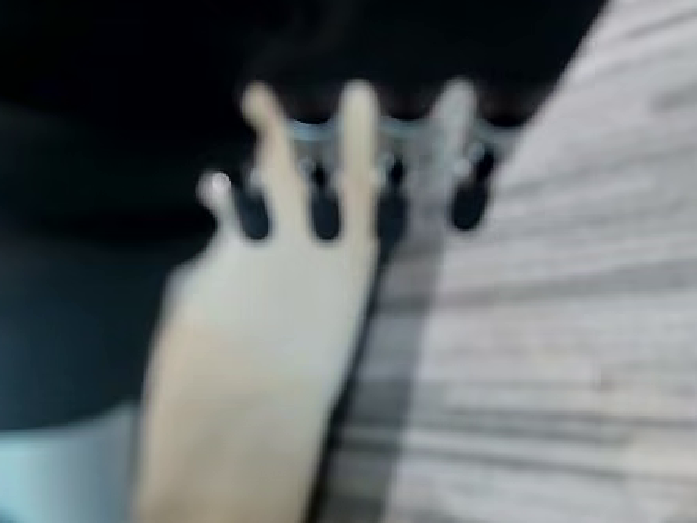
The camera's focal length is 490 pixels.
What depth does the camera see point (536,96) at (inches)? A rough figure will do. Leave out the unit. 4
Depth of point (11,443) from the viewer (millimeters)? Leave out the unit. 126
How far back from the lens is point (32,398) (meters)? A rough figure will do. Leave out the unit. 0.12
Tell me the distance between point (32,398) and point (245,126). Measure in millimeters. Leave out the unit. 87
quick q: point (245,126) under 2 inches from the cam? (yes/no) No
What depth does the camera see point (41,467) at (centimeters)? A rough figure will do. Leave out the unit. 13
